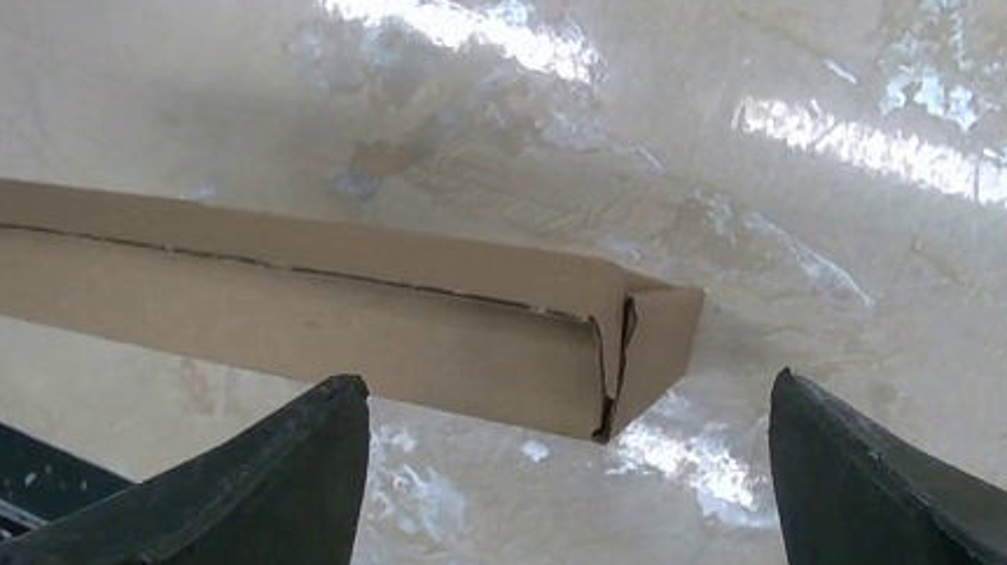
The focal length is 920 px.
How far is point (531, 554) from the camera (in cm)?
32.8
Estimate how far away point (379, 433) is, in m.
0.341
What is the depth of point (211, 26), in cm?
35.5
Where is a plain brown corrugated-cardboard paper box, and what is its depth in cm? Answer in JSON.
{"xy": [540, 339], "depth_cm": 18.3}
